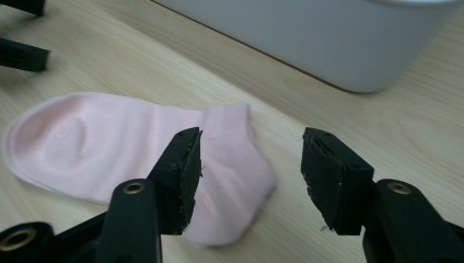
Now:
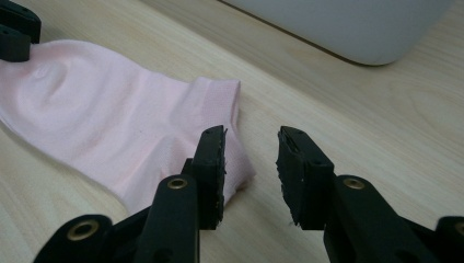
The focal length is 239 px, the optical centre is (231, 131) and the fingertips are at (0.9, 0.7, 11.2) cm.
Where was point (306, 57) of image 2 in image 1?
[300, 85]
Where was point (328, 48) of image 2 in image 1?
[321, 76]
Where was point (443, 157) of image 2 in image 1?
[430, 181]
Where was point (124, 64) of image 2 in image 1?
[135, 103]
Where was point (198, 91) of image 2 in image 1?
[213, 117]
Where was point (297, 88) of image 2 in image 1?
[292, 116]
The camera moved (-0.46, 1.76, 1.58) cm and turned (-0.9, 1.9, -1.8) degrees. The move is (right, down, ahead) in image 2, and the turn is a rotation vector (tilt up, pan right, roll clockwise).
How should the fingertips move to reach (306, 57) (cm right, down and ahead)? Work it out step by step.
In image 1: (300, 85)
Lens distortion: small
Corrected for the turn = (300, 85) rotated by (0.9, -1.9, 1.8) degrees = (293, 84)
Parallax in y = 84 − 57 = 27 px
Pixels from centre = 84 − 131 = -47 px
Depth = (focal length × move down − pixels from centre × move ahead) ÷ parallax = (239 × 1.76 − (-47) × 1.58) ÷ 27 = (420.64 − (-74.26)) ÷ 27 = 494.9 ÷ 27 = 18.3 cm
Right of the camera = (x − centre x) × depth ÷ focal length = (306 − 231) × 18.3 ÷ 239 = 5.7 cm
Down from the camera = (y − centre y) × depth ÷ focal length = (57 − 131) × 18.3 ÷ 239 = -5.7 cm
From the fingertips = (right, down, depth) − fingertips = (5.7, -5.7, 18.3) − (0.9, 0.7, 11.2) = (4.8, -6.4, 7.1) cm
Would closing now pinch that exact spot? no
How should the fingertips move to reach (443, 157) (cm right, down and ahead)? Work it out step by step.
In image 1: (430, 181)
Lens distortion: small
Corrected for the turn = (430, 181) rotated by (0.9, -1.9, 1.8) degrees = (415, 182)
Parallax in x = 415 − 443 = -28 px
Pixels from centre = 415 − 231 = 184 px
Depth = (focal length × move right − pixels from centre × move ahead) ÷ parallax = (239 × (-0.46) − 184 × 1.58) ÷ (-28) = (-109.94 − 290.72) ÷ (-28) = -400.66 ÷ (-28) = 14.3 cm
Right of the camera ≈ 12.9 cm
Down from the camera ≈ 1.6 cm
From the fingertips = (right, down, depth) − fingertips = (12.9, 1.6, 14.3) − (0.9, 0.7, 11.2) = (12.0, 0.9, 3.1) cm
Would closing now pinch that exact spot? no
